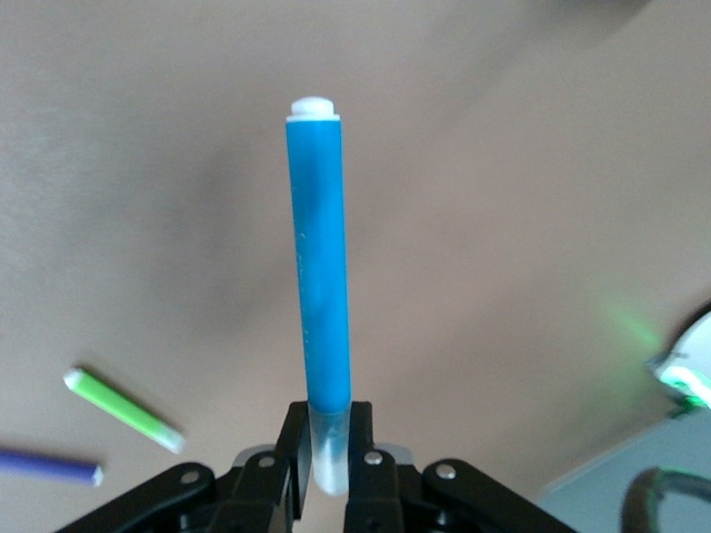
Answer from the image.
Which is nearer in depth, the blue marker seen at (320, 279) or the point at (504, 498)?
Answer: The point at (504, 498)
